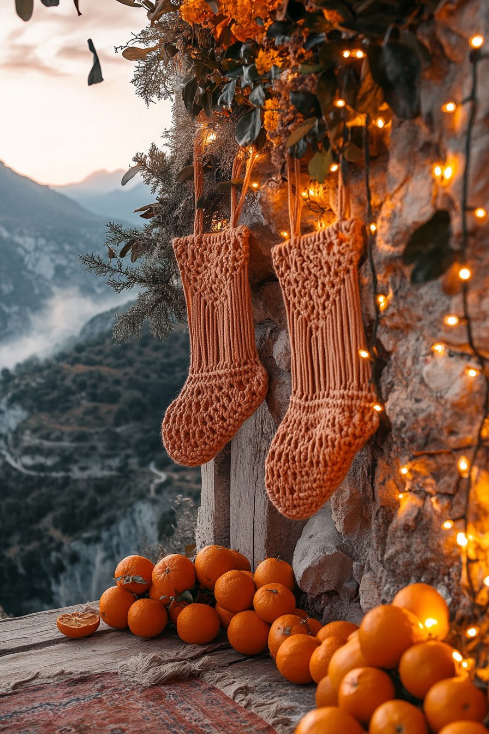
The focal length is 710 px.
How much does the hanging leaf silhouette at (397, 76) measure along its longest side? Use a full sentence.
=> The actual length of the hanging leaf silhouette at (397, 76) is close to 9.2 cm.
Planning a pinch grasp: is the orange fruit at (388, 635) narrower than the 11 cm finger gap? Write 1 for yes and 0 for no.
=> 1
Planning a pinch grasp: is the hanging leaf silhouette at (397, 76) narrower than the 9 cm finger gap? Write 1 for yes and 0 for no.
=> 1
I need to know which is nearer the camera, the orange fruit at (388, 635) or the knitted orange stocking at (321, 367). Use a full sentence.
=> Of the orange fruit at (388, 635) and the knitted orange stocking at (321, 367), nearest the camera position is the orange fruit.
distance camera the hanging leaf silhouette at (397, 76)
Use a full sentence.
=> In this image, the depth of the hanging leaf silhouette at (397, 76) is roughly 82.0 cm.
